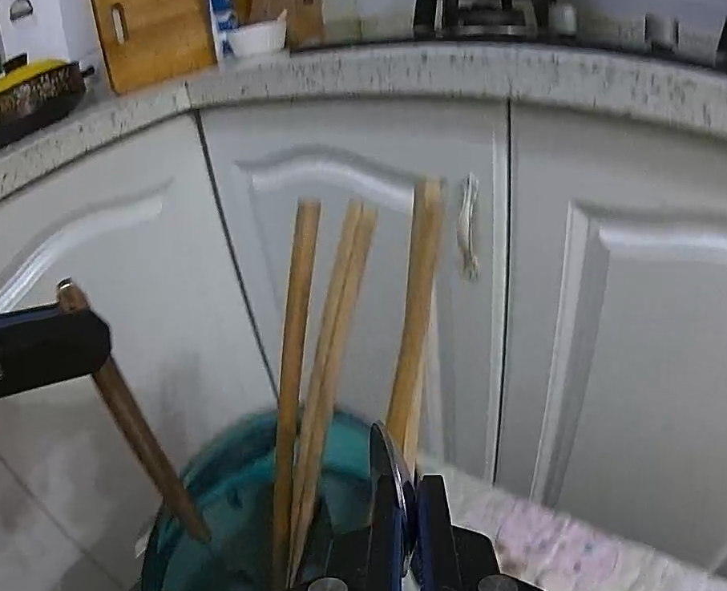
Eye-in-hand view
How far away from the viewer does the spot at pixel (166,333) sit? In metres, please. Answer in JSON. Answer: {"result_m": 0.700}
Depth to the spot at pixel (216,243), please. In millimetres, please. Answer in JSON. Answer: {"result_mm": 741}
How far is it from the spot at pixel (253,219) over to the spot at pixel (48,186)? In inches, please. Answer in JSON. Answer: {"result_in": 11.6}
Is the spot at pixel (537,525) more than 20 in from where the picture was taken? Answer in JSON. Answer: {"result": false}
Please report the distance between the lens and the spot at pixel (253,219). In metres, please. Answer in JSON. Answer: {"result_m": 0.692}
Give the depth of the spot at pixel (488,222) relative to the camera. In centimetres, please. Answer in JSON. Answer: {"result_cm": 46.4}
